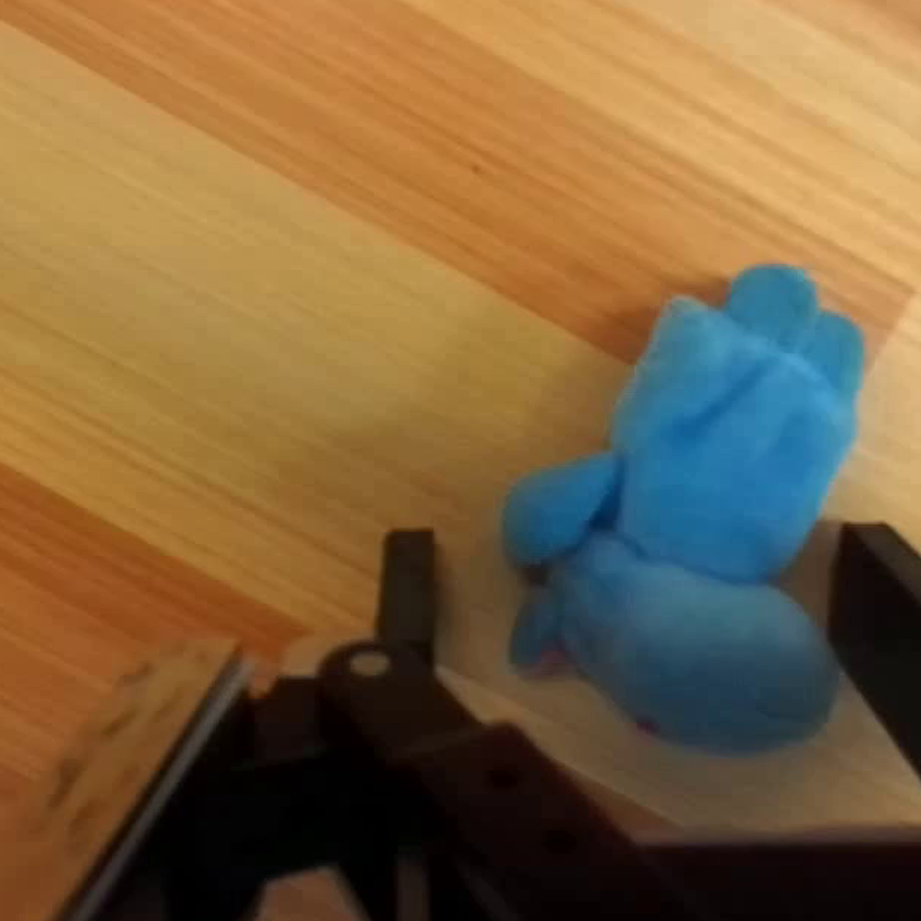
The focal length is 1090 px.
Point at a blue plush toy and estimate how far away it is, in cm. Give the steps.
Location: (665, 526)
Opposite edges: (659, 734), (695, 299)
Span in the image = √((695 - 659)² + (734 - 299)²) = 436 px
True span ≈ 6.0 cm
Depth = focal length · true span / span in the image = 1090 · 6.0 / 436 = 15.0 cm
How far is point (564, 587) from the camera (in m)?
0.154
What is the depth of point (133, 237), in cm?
16.7
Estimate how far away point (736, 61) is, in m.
0.162
